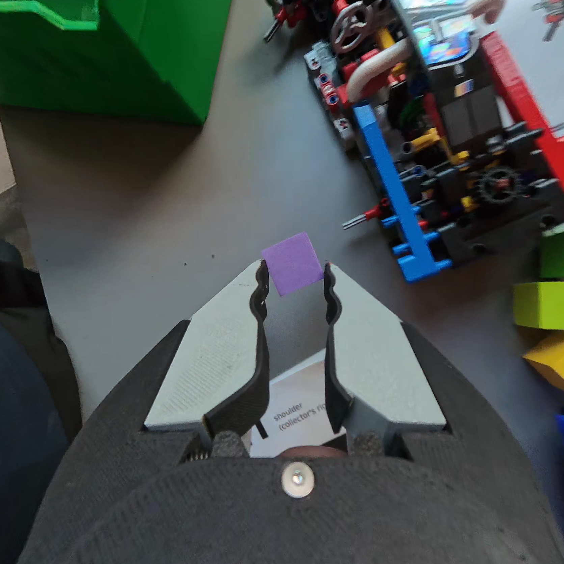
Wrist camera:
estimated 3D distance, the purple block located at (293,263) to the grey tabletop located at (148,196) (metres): 0.168
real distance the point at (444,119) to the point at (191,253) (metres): 0.187
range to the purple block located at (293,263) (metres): 0.137
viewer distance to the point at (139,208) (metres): 0.241
